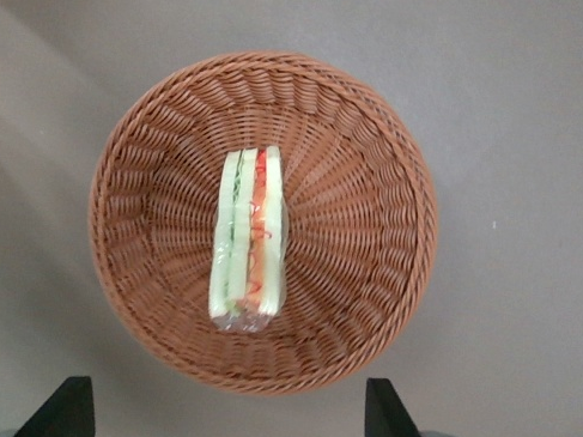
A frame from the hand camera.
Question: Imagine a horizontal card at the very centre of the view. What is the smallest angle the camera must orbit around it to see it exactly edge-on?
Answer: 80 degrees

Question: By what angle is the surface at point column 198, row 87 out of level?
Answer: 59 degrees

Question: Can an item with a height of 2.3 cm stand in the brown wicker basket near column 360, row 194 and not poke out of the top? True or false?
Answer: true

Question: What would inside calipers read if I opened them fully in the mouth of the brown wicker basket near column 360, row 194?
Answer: 27.4 cm

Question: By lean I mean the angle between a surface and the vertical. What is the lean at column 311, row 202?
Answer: 86 degrees

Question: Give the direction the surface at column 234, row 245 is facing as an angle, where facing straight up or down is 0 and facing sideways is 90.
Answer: 41 degrees

